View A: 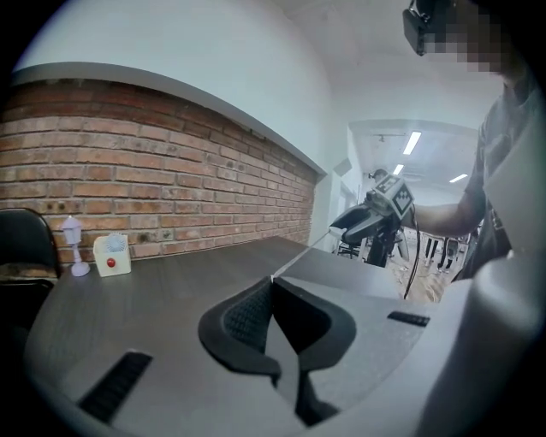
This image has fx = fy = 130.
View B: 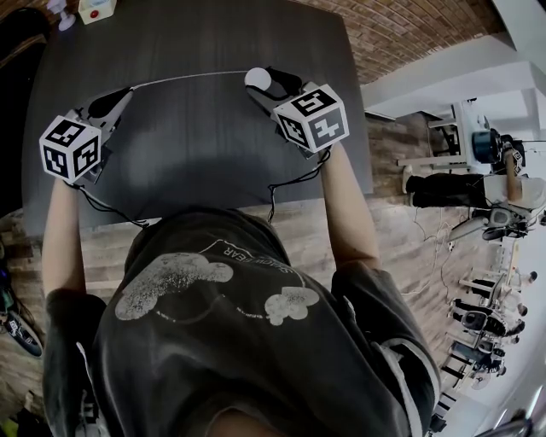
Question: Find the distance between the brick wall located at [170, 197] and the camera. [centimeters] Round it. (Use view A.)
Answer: 45

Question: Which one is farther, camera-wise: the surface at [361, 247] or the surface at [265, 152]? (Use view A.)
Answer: surface at [361, 247]

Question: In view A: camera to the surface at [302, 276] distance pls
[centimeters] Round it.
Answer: 49

